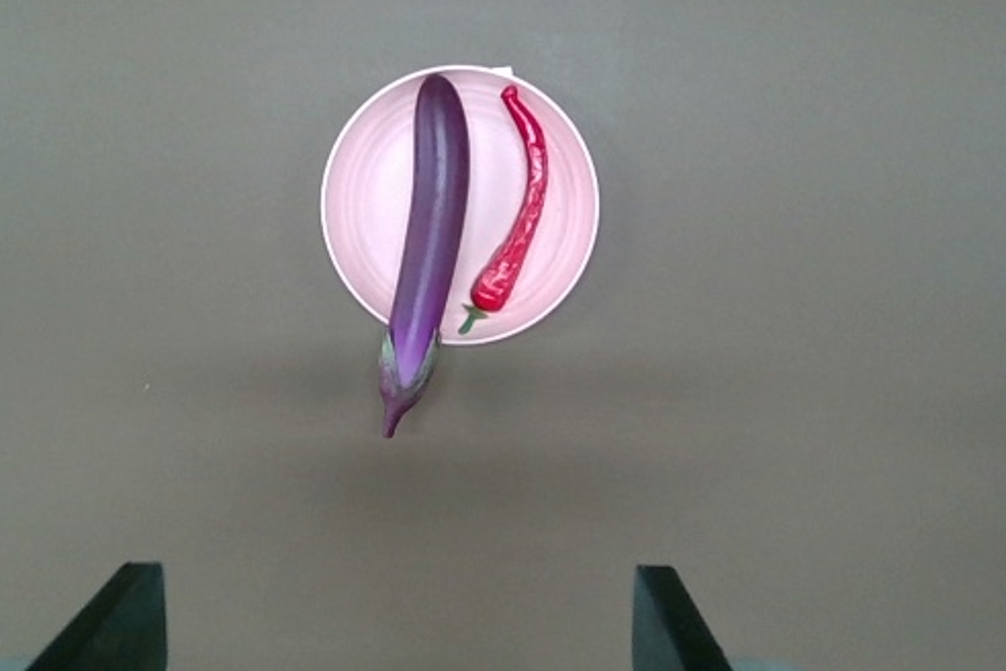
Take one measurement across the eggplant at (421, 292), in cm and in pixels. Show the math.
Real span ≈ 22.8 cm
Opposite edges: (405, 412), (450, 84)
Apparent span = √((450 − 405)² + (412 − 84)²) = 331 px
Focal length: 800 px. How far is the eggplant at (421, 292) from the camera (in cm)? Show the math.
Depth = focal length × real span ÷ apparent span = 800 × 22.8 ÷ 331 = 55.1 cm
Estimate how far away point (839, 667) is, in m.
0.608
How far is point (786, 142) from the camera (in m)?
0.573
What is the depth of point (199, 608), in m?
0.628
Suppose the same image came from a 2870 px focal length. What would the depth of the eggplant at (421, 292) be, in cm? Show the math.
Depth = focal length × real span ÷ apparent span = 2870 × 22.8 ÷ 331 = 197.7 cm
